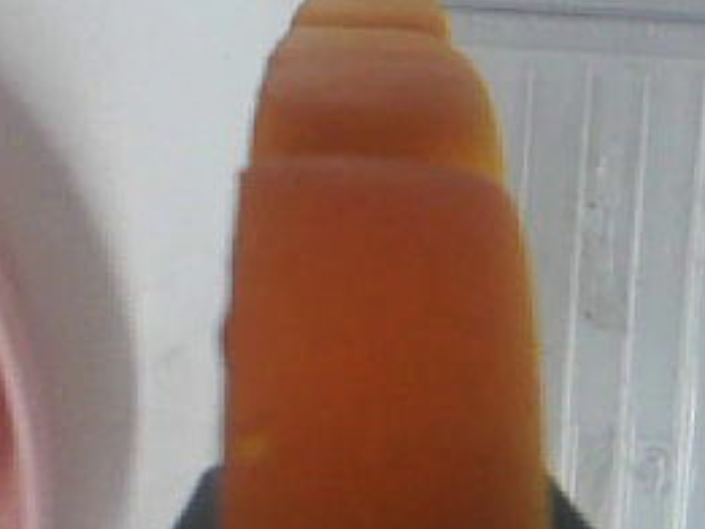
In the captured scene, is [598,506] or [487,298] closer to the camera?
[487,298]

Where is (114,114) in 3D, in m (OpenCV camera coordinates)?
(-0.048, -0.030, 0.269)

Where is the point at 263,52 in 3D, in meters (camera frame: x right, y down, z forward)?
(-0.018, -0.042, 0.267)

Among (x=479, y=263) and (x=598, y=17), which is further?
(x=598, y=17)

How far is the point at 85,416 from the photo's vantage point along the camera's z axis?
0.279m

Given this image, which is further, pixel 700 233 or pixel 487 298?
pixel 700 233

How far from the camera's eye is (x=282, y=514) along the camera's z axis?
74 millimetres

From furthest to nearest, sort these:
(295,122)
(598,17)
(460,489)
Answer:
1. (598,17)
2. (295,122)
3. (460,489)

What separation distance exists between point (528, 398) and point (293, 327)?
1.4 centimetres

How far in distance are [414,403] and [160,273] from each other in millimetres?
203

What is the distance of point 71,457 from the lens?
0.281 metres

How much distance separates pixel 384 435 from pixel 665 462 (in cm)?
21.2

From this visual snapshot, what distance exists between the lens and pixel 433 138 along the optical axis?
0.094 metres

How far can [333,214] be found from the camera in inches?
3.24

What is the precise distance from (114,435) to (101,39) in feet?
0.266

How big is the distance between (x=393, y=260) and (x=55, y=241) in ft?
0.667

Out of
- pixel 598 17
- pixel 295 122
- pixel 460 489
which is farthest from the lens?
pixel 598 17

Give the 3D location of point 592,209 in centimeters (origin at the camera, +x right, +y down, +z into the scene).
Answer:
(4.8, -1.1, 26.8)

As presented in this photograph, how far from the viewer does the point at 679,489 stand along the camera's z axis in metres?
0.276

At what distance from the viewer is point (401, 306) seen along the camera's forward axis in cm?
7.8

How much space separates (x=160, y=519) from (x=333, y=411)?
21.5 cm

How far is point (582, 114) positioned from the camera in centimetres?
26.5

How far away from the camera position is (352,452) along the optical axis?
0.074 metres
